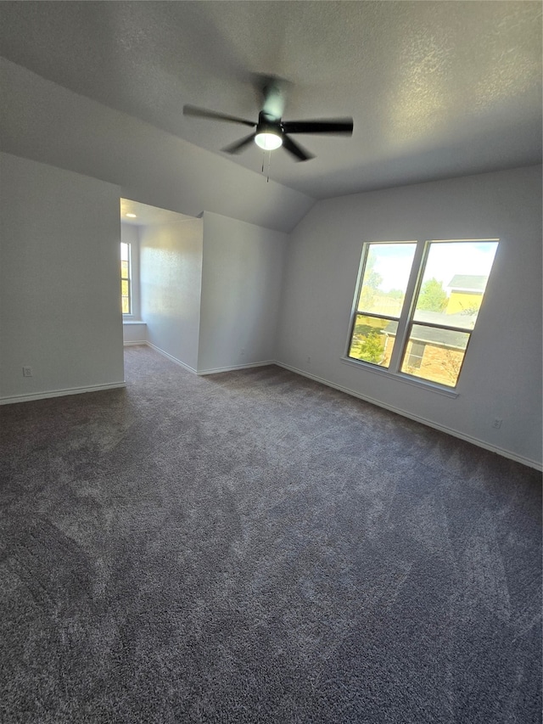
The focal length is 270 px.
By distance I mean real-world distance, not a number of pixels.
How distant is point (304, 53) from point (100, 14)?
45.1 inches

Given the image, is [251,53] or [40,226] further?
[40,226]

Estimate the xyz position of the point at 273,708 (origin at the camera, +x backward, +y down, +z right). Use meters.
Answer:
(-1.05, 1.34, 0.01)

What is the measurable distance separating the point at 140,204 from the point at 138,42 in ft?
8.85

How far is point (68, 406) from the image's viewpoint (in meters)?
3.12

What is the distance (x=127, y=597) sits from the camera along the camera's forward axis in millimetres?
1368

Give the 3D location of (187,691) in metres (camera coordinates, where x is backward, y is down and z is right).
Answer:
(-1.07, 1.30, -0.33)

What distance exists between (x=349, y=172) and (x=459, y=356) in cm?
255

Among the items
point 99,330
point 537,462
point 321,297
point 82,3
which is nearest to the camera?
point 82,3

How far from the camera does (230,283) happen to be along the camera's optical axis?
174 inches

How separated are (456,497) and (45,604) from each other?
287cm

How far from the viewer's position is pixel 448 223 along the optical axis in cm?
315

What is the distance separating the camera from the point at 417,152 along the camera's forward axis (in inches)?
102

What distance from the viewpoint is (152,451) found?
2490mm

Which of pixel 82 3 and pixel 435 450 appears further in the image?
pixel 435 450

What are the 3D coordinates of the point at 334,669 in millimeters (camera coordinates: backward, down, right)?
(-1189, 1344, 277)

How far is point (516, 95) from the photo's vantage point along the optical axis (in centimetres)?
179

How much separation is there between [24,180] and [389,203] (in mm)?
4117

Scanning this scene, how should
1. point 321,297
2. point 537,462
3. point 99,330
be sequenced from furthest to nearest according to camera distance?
1. point 321,297
2. point 99,330
3. point 537,462

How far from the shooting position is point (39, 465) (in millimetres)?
2184

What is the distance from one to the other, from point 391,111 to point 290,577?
10.8 ft

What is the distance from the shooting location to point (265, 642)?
126 centimetres

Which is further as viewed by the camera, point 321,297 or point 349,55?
point 321,297
